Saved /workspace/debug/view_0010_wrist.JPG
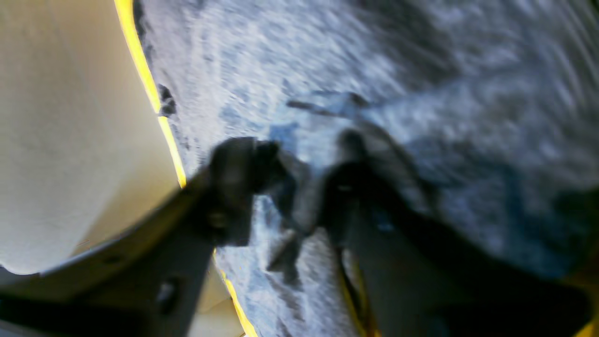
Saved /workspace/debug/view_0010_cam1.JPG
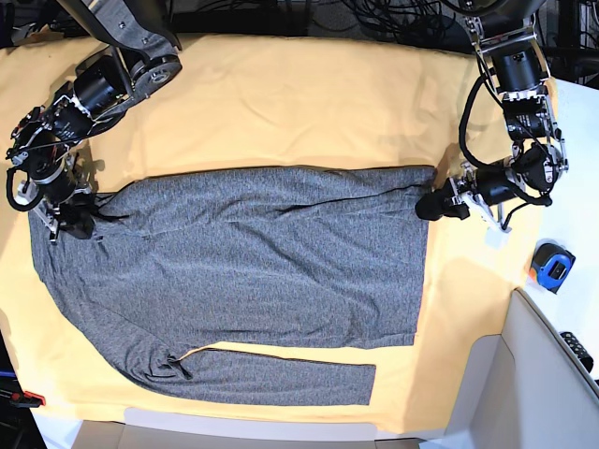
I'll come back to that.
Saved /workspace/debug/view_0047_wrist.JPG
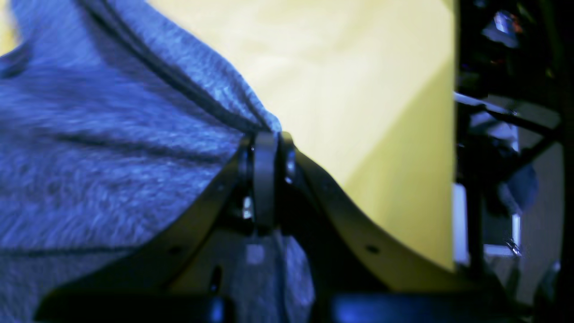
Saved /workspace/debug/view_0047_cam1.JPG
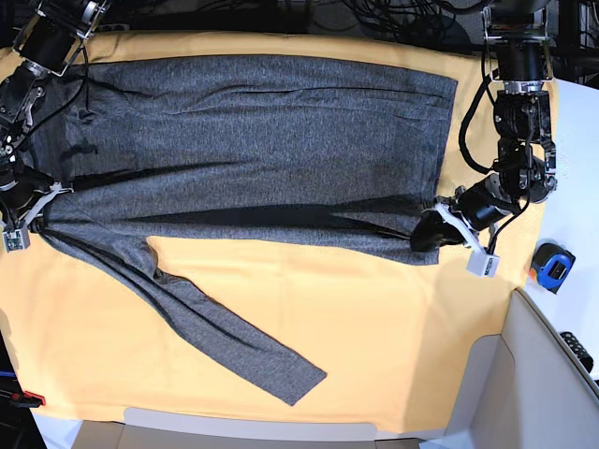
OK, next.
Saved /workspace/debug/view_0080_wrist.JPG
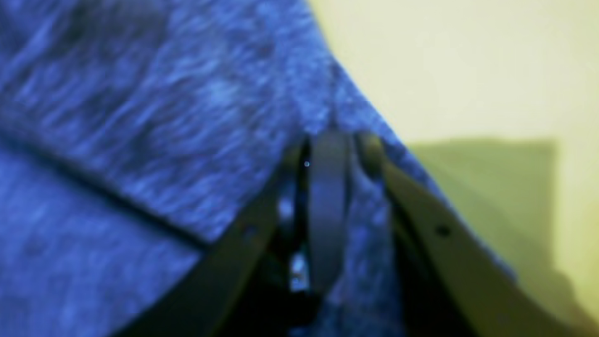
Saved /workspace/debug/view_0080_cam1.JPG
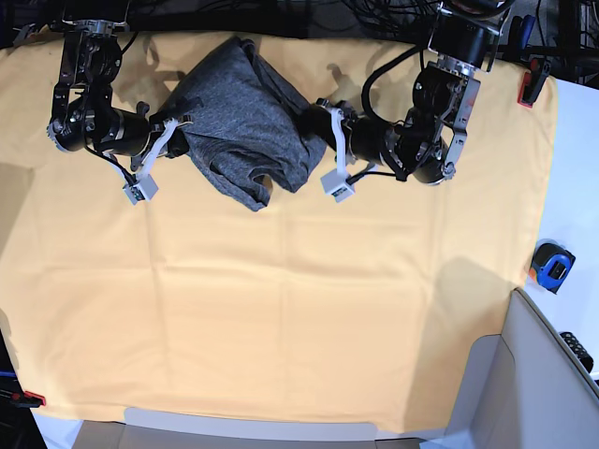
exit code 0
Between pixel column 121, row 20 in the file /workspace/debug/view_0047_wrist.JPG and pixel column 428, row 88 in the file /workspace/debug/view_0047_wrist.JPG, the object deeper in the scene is pixel column 428, row 88 in the file /workspace/debug/view_0047_wrist.JPG.
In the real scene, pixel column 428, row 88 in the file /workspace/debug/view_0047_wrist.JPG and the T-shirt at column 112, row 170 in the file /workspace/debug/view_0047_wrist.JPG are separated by 29 cm, point to point.
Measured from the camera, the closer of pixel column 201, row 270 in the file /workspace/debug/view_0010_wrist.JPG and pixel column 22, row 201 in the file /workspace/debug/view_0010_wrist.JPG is pixel column 201, row 270 in the file /workspace/debug/view_0010_wrist.JPG.
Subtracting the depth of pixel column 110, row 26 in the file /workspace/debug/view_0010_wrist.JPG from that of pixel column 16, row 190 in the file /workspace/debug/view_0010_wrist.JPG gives 8 cm.
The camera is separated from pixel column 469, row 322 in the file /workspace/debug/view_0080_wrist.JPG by 6 cm.
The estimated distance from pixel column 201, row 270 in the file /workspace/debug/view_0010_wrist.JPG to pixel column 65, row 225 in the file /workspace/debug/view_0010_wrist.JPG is 74 cm.
